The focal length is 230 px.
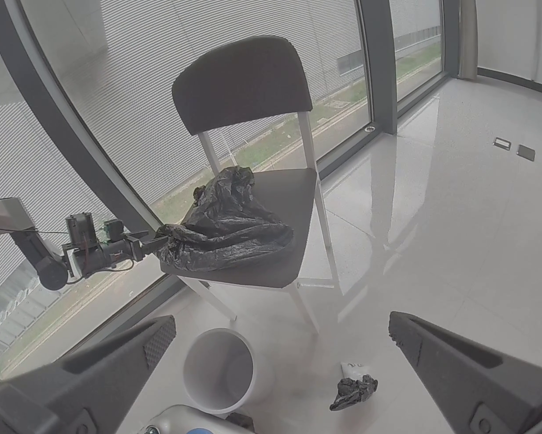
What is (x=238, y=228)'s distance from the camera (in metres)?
0.495

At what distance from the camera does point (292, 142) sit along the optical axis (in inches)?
44.54

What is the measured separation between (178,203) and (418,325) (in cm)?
96.7

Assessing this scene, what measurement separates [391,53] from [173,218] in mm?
1452

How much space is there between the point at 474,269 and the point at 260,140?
1046 millimetres

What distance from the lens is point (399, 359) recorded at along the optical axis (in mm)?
587

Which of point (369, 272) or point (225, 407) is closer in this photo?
point (225, 407)

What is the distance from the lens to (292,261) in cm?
44.7

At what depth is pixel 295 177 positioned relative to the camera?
2.066 ft

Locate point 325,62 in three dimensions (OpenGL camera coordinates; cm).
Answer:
(27.5, 78.9, -100.3)

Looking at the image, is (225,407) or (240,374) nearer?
(225,407)

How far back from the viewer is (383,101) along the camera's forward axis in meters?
1.251

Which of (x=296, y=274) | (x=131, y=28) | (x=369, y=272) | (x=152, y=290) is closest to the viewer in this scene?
(x=296, y=274)

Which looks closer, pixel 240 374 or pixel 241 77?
pixel 241 77

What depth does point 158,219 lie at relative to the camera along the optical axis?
900 mm

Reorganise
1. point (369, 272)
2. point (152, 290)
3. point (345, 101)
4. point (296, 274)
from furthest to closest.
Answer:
point (345, 101) > point (152, 290) > point (369, 272) > point (296, 274)

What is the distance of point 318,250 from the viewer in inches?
38.12

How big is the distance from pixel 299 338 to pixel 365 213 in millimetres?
620

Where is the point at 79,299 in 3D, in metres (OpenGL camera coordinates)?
(-0.864, -0.379, -0.821)

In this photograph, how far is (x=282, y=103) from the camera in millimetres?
531

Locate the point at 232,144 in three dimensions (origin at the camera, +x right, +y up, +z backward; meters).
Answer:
(-0.165, 0.307, -0.947)

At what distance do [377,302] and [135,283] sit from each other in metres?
1.032

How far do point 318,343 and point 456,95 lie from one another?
230.6cm
